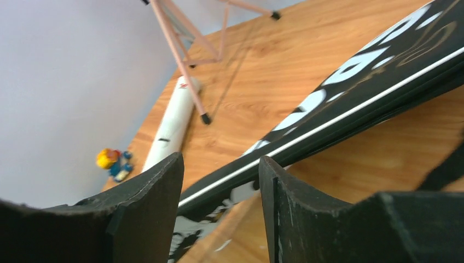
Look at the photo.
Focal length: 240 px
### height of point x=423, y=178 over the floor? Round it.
0 cm.

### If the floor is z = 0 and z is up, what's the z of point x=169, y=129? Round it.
5 cm.

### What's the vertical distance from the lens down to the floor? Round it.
31 cm.

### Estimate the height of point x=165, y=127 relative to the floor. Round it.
6 cm.

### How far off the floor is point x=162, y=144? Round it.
6 cm.

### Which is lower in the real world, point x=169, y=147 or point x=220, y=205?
Point x=169, y=147.

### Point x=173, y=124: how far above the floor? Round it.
5 cm.

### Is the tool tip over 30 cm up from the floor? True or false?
False.

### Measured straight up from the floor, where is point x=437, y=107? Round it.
0 cm.

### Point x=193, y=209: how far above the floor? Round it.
18 cm.

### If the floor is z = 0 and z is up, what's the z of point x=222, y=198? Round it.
17 cm.

